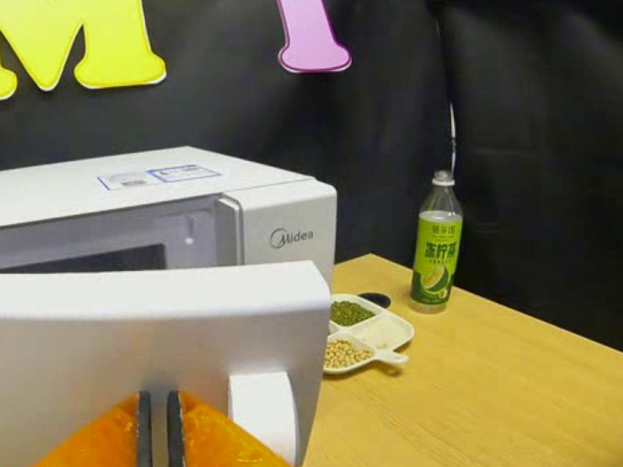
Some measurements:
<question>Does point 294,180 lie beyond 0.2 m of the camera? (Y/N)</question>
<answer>Y</answer>
